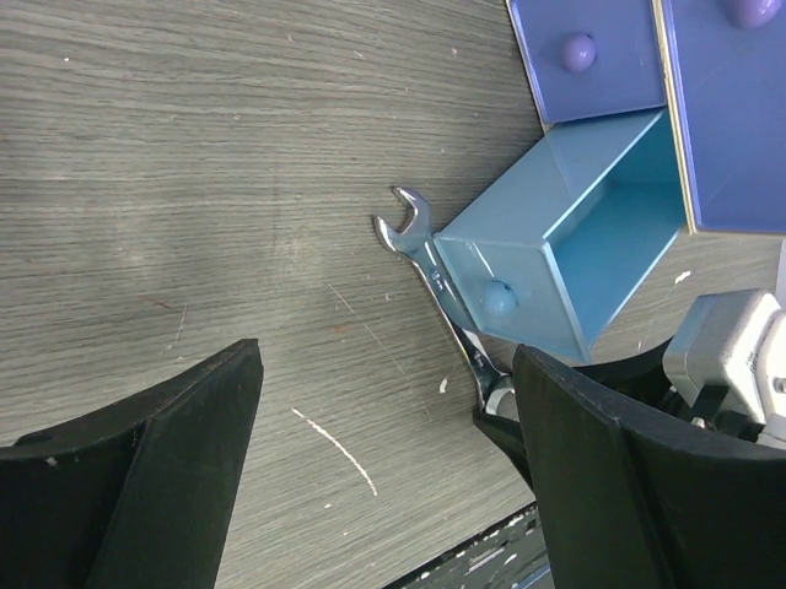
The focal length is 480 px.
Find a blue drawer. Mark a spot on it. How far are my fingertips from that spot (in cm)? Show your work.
Where the fingertips would meet: at (386, 351), depth ≈ 14.9 cm
Blue drawer: at (560, 33), depth ≈ 26.1 cm
Forward = object depth - fingertip depth = 26.1 - 14.9 = 11.2 cm
Right of the fingertips ≈ 9.4 cm
Down from the fingertips ≈ -16.1 cm
Total distance = √(forward² + right² + down²) = √(11.2² + 9.4² + (-16.1)²) = 21.7 cm
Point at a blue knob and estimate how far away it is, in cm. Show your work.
Pixel: (498, 300)
Opposite edges: (483, 287), (509, 312)
Size in the image = √((509 - 483)² + (312 - 287)²) = 36 px
Actual size ≈ 1.8 cm
Distance = focal length × actual size / size in the image = 480 × 1.8 / 36 = 24.0 cm
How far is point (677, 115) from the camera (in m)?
0.241
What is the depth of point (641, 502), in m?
0.073
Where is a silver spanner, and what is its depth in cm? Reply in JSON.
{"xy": [410, 242], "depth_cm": 25.8}
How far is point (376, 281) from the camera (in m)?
0.249
